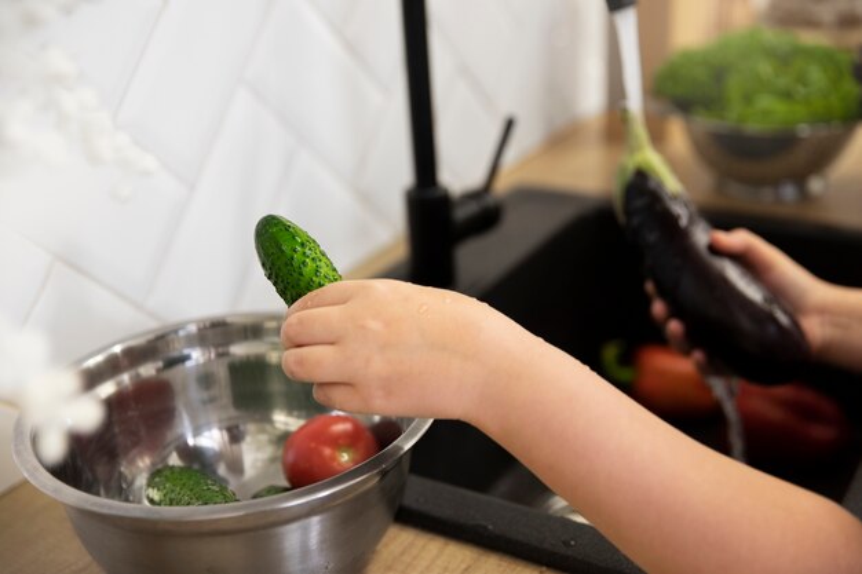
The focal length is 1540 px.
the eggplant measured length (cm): 24.2
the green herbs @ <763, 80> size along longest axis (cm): 18.8
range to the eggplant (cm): 119.7
